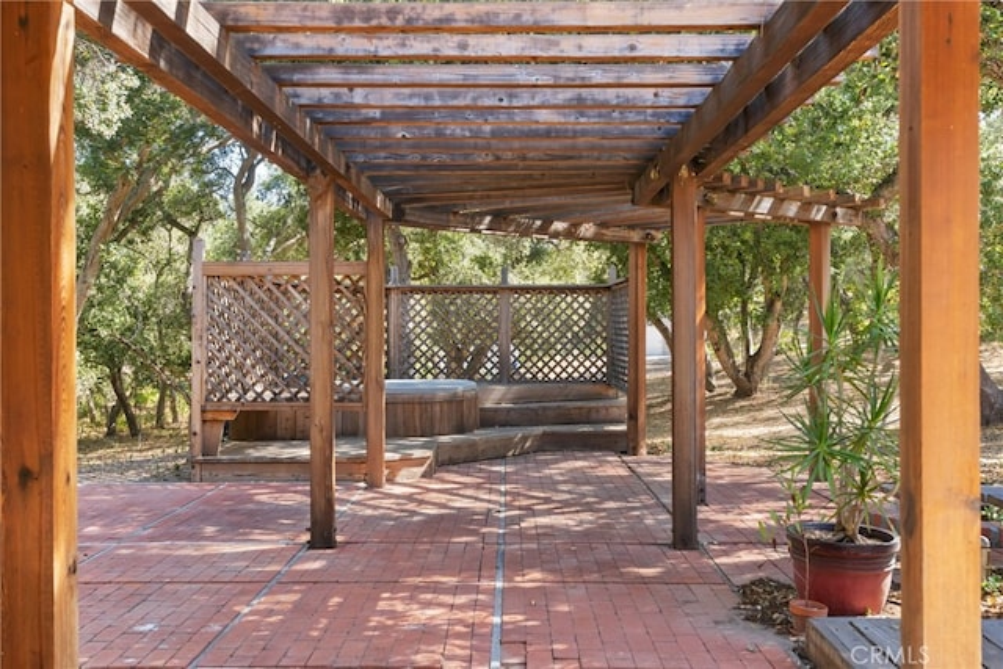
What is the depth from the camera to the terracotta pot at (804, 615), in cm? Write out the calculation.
Edges: (788, 610), (828, 610)
True size across the view ≈ 15.5 cm
Size in pixels = 828 − 788 = 40 px
Focal length ≈ 860 px
Distance from the camera = focal length × true size / size in pixels = 860 × 15.5 / 40 = 333.2 cm
